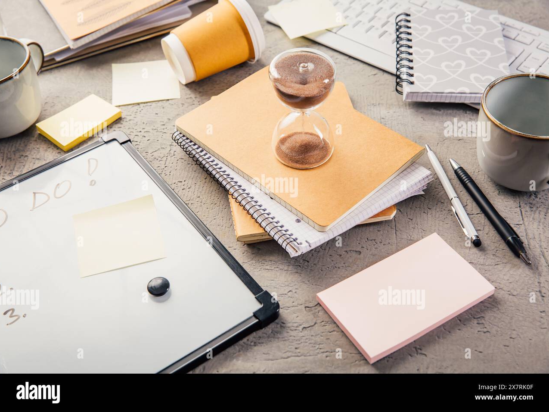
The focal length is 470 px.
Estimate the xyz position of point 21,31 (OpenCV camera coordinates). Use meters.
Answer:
(-0.54, -0.37, 1.00)

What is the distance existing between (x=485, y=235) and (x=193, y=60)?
0.59 meters

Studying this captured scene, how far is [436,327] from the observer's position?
1.91ft

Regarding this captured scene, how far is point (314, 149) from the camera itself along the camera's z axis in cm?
72

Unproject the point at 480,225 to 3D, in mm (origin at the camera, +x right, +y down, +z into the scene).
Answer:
(301, 29, 684)

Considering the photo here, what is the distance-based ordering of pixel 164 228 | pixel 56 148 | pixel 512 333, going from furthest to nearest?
pixel 56 148
pixel 164 228
pixel 512 333

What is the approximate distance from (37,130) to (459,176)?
2.44 ft

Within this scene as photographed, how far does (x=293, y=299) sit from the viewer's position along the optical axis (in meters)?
0.61

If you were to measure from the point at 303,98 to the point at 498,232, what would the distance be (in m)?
0.34

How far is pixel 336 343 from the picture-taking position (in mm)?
572

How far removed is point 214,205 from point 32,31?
62 cm

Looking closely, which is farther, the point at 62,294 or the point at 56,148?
the point at 56,148

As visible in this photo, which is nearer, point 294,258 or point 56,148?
point 294,258

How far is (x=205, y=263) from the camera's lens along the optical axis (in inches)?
25.1

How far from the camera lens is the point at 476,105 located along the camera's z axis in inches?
33.3

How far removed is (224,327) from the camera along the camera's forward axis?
0.58 meters

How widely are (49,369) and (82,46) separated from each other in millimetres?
702

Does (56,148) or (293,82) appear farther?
(56,148)

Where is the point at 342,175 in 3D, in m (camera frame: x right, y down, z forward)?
(0.10, -0.05, 0.70)

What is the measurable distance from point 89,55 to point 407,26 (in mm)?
666

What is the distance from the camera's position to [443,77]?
0.85 m

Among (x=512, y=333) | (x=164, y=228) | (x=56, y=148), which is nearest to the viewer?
(x=512, y=333)

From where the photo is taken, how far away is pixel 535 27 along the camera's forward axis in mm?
980
